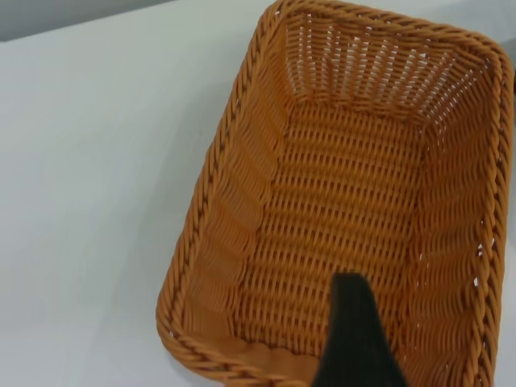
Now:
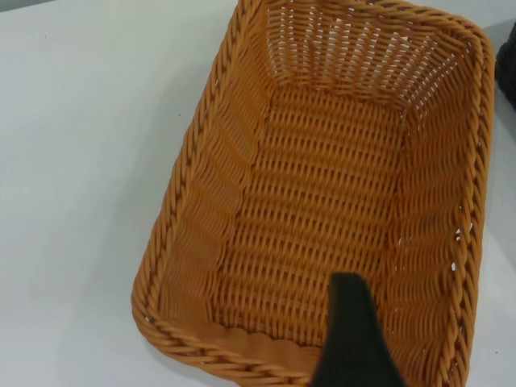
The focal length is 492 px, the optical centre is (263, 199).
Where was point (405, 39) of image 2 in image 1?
[423, 55]
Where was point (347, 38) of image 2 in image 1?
[365, 55]
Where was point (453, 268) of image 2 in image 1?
[475, 284]
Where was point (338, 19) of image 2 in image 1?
[356, 38]
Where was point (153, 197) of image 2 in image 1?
[175, 213]
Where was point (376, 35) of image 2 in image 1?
[394, 53]
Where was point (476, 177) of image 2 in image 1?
[497, 192]
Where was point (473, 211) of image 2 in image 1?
[495, 226]
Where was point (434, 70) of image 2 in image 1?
[453, 86]
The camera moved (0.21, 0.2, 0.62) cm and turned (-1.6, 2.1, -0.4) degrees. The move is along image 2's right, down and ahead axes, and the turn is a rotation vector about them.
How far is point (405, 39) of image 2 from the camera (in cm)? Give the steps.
In image 1: (423, 55)
Lens distortion: small
Corrected for the turn = (423, 55) rotated by (1.6, -2.1, 0.4) degrees = (406, 43)
Disparity in y = 43 - 39 = 4 px, too small to triangulate
Depth by eye ≈ 44.1 cm
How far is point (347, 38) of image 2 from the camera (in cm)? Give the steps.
In image 1: (365, 55)
Lens distortion: small
Corrected for the turn = (365, 55) rotated by (1.6, -2.1, 0.4) degrees = (348, 42)
Disparity in y = 42 - 38 = 4 px, too small to triangulate
Depth by eye ≈ 45.8 cm
